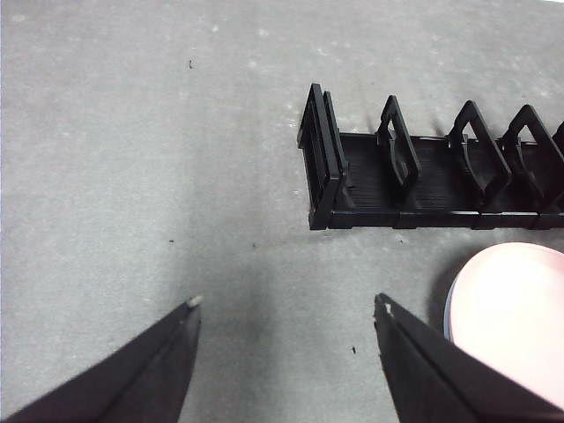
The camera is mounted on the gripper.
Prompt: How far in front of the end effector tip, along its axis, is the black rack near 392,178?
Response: 29.3 cm

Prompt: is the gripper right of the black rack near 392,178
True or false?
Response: false

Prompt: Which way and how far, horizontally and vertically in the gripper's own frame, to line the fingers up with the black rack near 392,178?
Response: right by 10.6 cm, down by 4.1 cm

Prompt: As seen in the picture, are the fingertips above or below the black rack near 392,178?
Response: below

